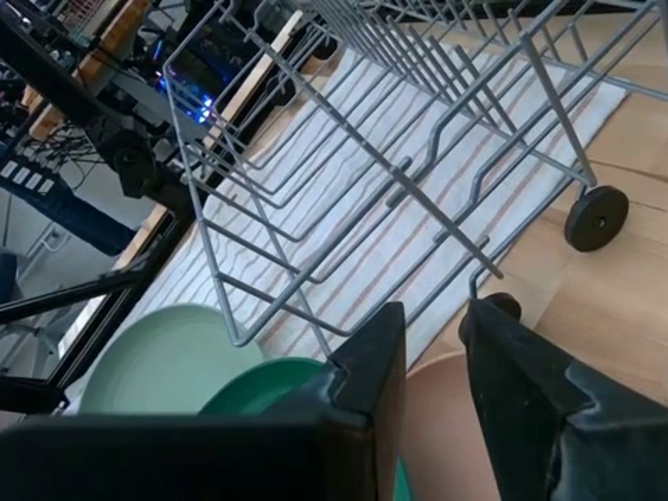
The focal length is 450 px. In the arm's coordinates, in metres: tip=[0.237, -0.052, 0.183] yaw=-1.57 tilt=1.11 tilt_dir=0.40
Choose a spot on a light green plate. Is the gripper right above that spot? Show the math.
Light green plate: at (169, 362)
Spot straight below the gripper: (646, 459)
Offset right in the picture: about -0.388 m
Offset up in the picture: about 0.119 m
Picture right, in the arm's axes = (cos(yaw), sin(yaw)) = (cos(-1.57), sin(-1.57)) = (0.001, -1.000)
Picture up, in the arm's axes = (-sin(yaw), cos(yaw)) = (1.000, 0.001)
Move = offset right * picture right + offset up * picture up = -0.388 * (0.001, -1.000) + 0.119 * (1.000, 0.001) = (0.119, 0.388) m
Goal = tip + move = (0.237, -0.052) + (0.119, 0.388) = (0.356, 0.336) m
Length of the move = sqrt(0.119^2 + 0.388^2) = 0.406 m
Lined up (within 0.02 m)? 0.406 >= 0.02, so no
